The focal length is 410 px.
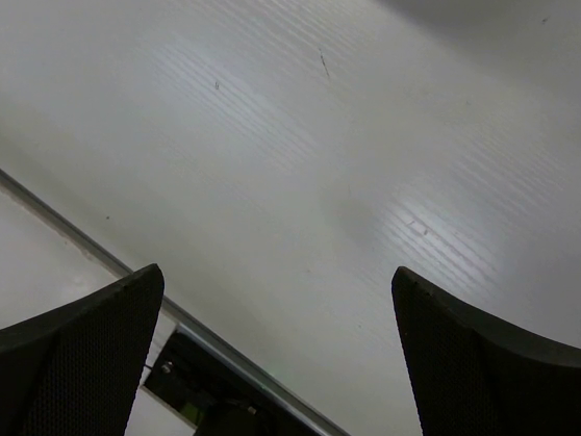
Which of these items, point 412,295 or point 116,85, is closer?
point 412,295

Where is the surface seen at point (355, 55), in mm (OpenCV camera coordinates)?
(35, -88, 222)

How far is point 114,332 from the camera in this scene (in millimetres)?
108

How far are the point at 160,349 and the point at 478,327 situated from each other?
35.5 centimetres

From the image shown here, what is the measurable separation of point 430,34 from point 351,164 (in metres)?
0.082

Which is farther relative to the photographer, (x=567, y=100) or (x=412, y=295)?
(x=567, y=100)

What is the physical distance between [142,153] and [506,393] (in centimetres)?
29.0

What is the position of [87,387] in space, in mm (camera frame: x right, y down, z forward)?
(-47, 40, 95)

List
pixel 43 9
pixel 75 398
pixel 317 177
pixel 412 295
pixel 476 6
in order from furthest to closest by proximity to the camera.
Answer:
pixel 43 9
pixel 317 177
pixel 476 6
pixel 412 295
pixel 75 398

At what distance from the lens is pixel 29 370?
7.4cm

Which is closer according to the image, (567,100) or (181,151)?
(567,100)

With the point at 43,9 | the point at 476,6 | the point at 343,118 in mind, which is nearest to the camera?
the point at 476,6

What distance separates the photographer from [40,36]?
0.966 ft

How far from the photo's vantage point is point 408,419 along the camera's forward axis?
322mm

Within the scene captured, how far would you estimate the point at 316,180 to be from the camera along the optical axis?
0.263m

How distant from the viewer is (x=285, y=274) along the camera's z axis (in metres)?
0.305

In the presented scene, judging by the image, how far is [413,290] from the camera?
0.121m

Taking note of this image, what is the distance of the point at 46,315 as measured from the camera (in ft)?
0.317

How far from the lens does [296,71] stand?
0.237 meters

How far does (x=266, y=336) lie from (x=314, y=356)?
0.044 m

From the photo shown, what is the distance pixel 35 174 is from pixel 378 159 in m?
0.303

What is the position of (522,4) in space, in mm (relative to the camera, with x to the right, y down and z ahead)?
(106, -98, 186)

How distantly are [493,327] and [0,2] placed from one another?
37.3 cm
